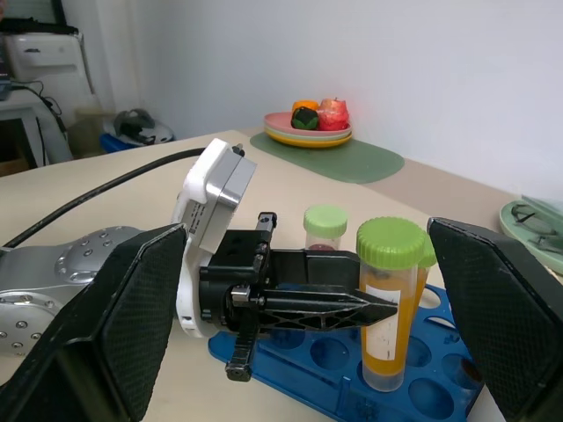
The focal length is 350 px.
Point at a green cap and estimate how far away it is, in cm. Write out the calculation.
Position in the image: (390, 243)
Edges: (356, 243), (424, 243)
Span in pixels = 424 - 356 = 68 px
Actual span ≈ 3.4 cm
Depth = focal length × actual span / span in pixels = 350 × 3.4 / 68 = 17.5 cm
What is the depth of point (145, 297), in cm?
7.3
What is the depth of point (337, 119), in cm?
75.2
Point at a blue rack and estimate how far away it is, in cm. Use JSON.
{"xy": [313, 367], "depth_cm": 23.5}
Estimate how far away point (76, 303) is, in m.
0.062
